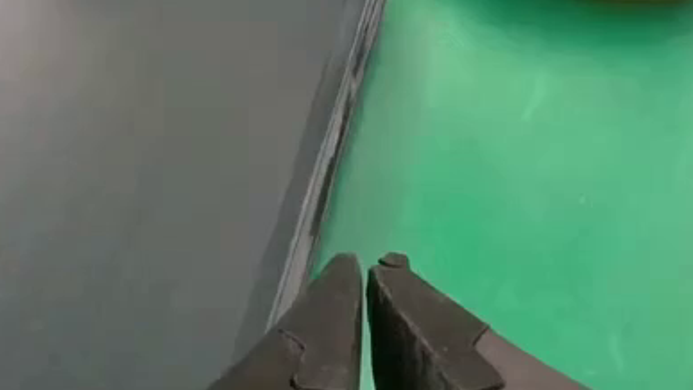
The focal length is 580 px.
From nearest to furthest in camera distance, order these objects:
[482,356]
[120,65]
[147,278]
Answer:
1. [482,356]
2. [147,278]
3. [120,65]

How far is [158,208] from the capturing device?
0.255 m

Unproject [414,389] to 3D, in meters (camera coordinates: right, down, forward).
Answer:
(0.009, 0.025, 0.075)

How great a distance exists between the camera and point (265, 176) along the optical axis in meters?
0.271

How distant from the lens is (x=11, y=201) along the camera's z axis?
0.246 metres

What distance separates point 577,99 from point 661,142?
4.8cm

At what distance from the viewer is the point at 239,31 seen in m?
0.324

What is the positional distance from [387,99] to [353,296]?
0.234 metres

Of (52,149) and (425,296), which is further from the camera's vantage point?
(52,149)

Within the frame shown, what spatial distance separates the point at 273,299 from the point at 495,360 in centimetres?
17.4

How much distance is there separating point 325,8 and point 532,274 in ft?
0.632

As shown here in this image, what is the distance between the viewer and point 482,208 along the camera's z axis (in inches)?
10.93

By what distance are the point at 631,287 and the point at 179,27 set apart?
0.264 m

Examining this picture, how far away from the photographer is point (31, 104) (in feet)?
0.908

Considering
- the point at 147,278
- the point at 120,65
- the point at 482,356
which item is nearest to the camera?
the point at 482,356

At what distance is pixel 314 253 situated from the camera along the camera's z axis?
247mm

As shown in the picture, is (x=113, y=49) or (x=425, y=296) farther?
(x=113, y=49)

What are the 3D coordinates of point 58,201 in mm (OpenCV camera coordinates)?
(-128, 3, 250)

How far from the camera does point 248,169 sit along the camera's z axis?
0.891 feet

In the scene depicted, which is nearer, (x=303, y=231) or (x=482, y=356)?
(x=482, y=356)

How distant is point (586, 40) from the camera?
35.7 centimetres

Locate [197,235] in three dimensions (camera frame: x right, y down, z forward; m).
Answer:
(-0.065, 0.018, 0.250)

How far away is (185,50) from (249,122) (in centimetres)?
6.2
